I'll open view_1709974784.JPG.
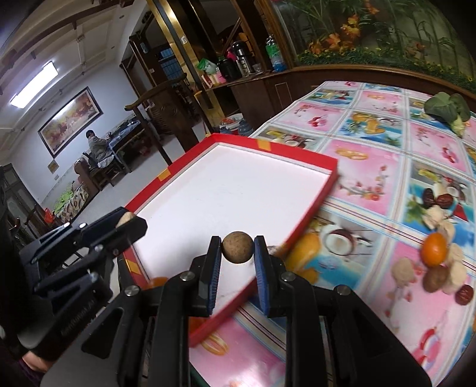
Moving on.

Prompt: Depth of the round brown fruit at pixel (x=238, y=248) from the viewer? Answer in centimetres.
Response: Estimated at 10.9 centimetres.

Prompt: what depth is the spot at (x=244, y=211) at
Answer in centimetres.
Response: 22.4 centimetres, roughly.

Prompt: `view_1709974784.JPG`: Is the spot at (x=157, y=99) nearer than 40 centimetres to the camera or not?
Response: Nope.

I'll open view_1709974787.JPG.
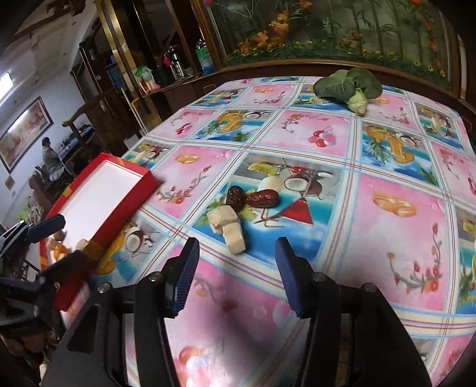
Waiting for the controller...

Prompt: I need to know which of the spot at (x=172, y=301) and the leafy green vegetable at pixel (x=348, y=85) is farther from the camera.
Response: Looks like the leafy green vegetable at pixel (x=348, y=85).

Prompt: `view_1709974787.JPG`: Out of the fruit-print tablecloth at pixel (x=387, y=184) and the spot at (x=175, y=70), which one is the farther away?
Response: The spot at (x=175, y=70) sits farther back.

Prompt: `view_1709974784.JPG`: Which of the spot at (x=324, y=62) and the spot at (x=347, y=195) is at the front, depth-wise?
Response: I'd say the spot at (x=347, y=195).

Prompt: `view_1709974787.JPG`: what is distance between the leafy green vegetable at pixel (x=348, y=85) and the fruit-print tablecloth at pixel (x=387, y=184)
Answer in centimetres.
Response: Somewhere around 20.9 centimetres.

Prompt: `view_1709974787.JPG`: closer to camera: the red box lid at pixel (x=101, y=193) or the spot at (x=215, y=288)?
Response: The spot at (x=215, y=288) is in front.

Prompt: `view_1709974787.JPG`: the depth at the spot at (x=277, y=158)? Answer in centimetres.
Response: The camera is 22.1 centimetres from the spot at (x=277, y=158).

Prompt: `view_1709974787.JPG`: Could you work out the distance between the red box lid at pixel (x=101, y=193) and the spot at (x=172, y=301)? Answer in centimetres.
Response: Around 31.5 centimetres.

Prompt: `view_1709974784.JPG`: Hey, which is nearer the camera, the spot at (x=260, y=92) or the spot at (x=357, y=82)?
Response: Pretty sure it's the spot at (x=357, y=82).

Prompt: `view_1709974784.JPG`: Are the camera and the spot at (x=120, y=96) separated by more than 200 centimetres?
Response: Yep.

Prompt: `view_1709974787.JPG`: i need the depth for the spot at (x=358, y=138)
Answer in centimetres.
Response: 20.9 centimetres, roughly.

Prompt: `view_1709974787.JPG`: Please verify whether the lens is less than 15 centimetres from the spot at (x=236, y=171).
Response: Nope.

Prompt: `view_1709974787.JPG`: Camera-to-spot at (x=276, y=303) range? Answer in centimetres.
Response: It's roughly 11.3 centimetres from the lens.

